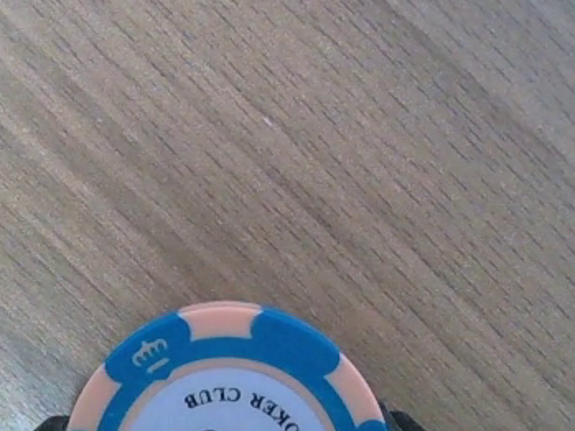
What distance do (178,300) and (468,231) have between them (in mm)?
45

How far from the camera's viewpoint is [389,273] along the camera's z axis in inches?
3.91

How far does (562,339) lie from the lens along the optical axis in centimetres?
10.2

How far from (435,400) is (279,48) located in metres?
0.06

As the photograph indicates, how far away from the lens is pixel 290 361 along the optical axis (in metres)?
0.07

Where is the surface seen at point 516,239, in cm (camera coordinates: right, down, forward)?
(3.4, 0.4, 10.1)

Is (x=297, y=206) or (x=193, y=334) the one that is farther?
(x=297, y=206)

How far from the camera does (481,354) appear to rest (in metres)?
0.10

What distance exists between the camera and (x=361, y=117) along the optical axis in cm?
10.0

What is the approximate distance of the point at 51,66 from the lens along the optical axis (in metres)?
0.10

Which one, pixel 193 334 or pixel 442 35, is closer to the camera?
pixel 193 334

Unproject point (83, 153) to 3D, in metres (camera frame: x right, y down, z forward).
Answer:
(-0.031, -0.009, 0.096)

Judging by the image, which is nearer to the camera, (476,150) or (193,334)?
(193,334)

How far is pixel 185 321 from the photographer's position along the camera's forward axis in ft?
0.25

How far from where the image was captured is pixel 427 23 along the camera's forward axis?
0.332 ft

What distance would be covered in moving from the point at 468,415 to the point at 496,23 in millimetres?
60

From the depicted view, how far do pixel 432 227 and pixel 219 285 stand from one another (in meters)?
0.03

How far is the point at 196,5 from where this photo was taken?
0.321ft

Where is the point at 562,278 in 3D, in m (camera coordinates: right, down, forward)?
(0.041, 0.010, 0.102)
